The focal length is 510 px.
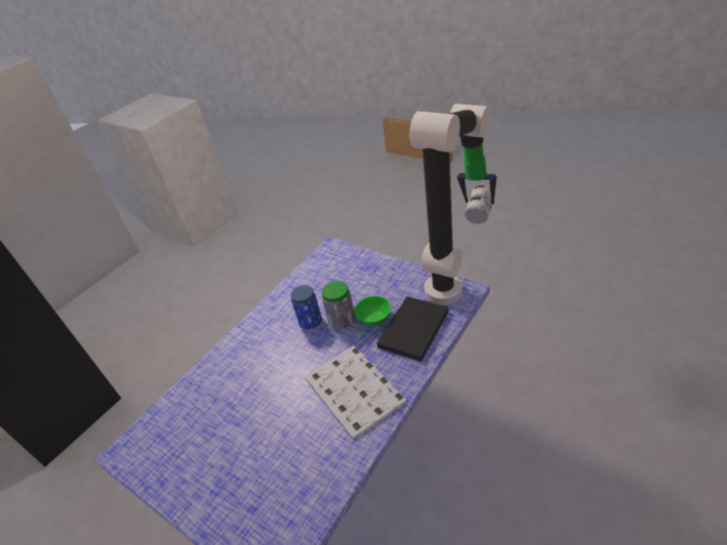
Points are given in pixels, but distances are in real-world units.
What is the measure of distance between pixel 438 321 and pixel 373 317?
0.188m

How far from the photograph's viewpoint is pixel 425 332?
1359 mm

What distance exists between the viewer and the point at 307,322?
1.432m

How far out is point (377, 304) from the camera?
4.822 feet

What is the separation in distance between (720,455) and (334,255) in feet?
4.844

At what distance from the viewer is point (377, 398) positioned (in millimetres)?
1238

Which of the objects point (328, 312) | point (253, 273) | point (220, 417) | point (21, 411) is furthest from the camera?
point (253, 273)

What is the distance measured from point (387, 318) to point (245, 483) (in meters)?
0.553

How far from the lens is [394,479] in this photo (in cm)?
182.2

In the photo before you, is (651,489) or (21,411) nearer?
(651,489)

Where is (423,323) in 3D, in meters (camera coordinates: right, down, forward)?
(0.165, 0.140, 1.384)

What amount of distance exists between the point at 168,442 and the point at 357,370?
49.4cm

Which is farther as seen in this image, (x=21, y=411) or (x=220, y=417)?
(x=21, y=411)

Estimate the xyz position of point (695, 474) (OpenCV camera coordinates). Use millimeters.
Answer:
(1107, 674, 1689)

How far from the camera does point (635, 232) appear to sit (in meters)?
2.635

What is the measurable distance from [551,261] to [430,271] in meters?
1.390

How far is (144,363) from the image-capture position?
95.45 inches

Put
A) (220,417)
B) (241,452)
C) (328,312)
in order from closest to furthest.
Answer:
(241,452) → (220,417) → (328,312)

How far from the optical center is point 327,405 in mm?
1252

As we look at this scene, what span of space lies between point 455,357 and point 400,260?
2.449 feet

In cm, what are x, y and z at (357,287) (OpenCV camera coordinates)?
(-1.8, 4.6, 156.5)

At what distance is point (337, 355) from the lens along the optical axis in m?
1.358

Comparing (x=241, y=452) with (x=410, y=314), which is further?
(x=410, y=314)
